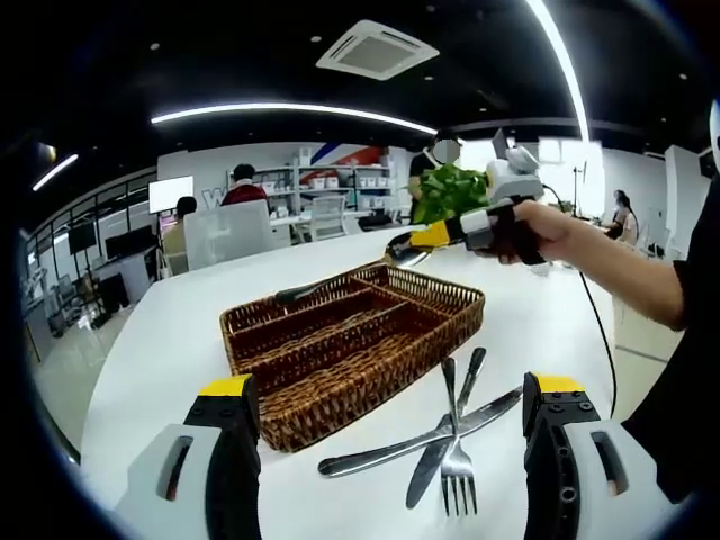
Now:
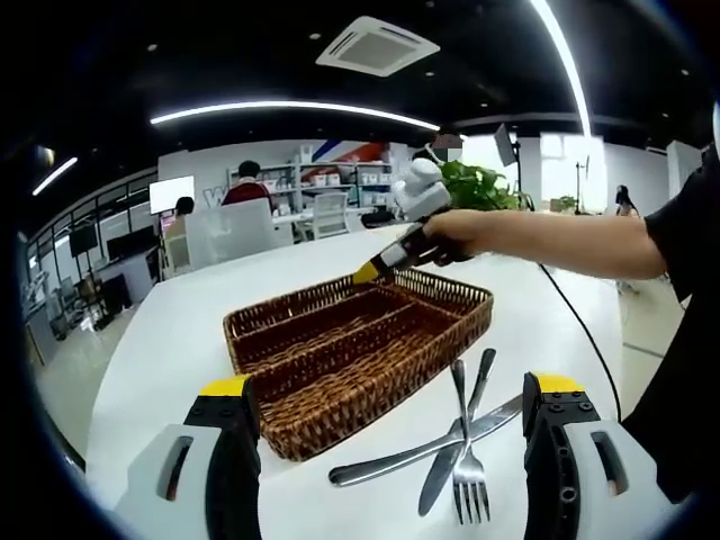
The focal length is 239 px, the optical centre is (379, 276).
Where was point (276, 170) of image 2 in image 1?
[274, 172]
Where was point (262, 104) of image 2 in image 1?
[262, 105]
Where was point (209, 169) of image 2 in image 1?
[209, 170]
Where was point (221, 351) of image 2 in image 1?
[217, 347]
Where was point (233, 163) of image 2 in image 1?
[231, 165]
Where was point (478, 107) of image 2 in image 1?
[477, 112]
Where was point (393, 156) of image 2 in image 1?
[391, 160]
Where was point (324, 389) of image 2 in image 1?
[316, 384]
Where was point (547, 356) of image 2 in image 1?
[537, 356]
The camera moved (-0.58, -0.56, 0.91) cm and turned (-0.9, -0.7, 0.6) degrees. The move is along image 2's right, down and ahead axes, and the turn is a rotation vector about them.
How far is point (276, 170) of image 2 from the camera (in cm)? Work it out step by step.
Same point in image 1: (274, 172)
Lens distortion: too large to triangulate
Depth by eye ≈ 410.3 cm
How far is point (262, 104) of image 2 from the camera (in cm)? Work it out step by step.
Same point in image 1: (262, 105)
Lens distortion: too large to triangulate
Depth by eye ≈ 239.4 cm
